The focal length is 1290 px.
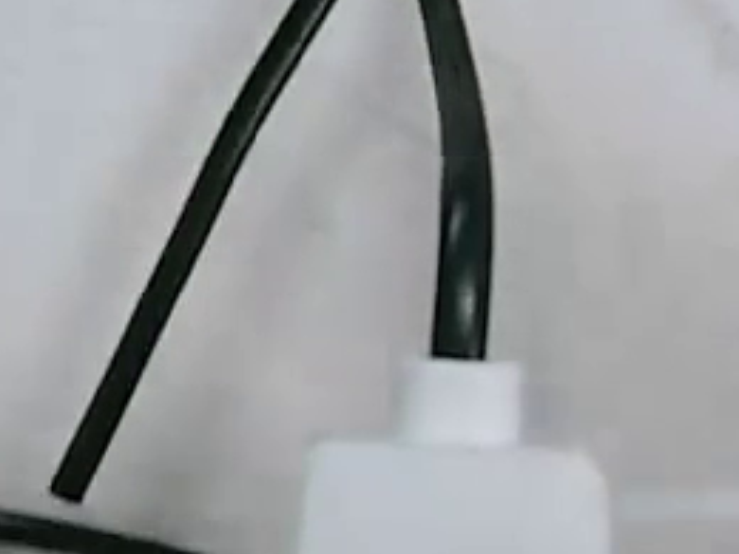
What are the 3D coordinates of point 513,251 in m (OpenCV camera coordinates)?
(0.019, -0.003, 0.173)

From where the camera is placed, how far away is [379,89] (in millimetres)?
169

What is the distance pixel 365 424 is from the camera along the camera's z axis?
0.583 feet

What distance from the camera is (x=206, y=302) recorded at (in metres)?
0.176

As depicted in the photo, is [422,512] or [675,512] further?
[675,512]

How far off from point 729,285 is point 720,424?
0.063ft

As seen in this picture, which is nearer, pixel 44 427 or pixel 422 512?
pixel 422 512

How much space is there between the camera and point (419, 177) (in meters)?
0.171

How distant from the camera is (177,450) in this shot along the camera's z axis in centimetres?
18.0

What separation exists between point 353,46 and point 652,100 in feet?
0.128

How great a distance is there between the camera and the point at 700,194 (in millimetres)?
170

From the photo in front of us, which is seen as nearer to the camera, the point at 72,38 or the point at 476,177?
the point at 476,177

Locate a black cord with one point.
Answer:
[464, 186]

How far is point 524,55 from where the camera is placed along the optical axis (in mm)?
168

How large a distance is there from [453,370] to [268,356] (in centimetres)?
6.0

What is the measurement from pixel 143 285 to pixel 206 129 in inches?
0.91

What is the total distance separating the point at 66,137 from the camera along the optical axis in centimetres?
17.2

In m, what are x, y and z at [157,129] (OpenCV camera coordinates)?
(-0.028, -0.019, 0.171)
